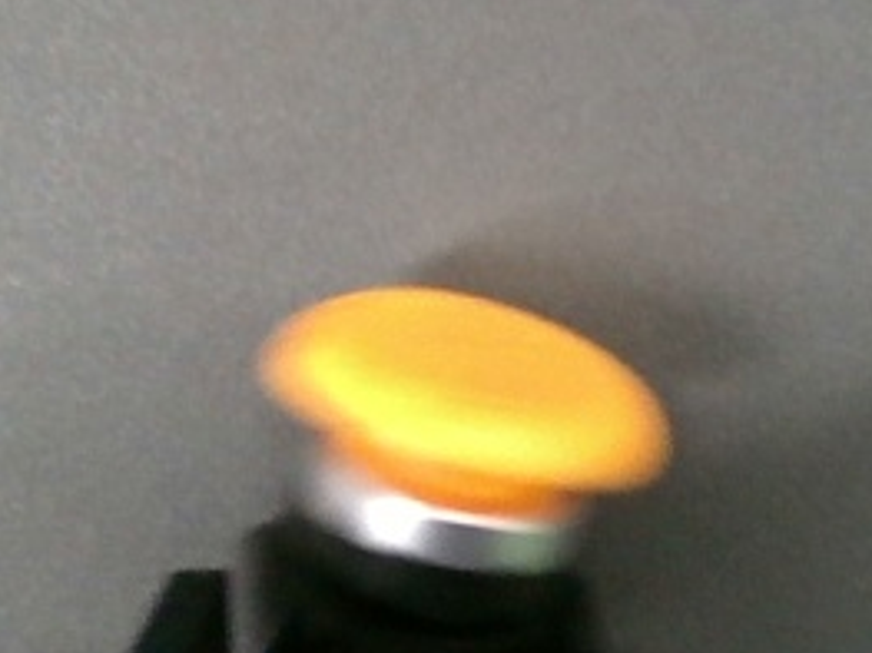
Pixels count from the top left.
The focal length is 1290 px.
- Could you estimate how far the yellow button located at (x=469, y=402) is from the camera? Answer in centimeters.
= 12.7
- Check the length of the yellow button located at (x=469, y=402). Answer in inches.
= 2.0
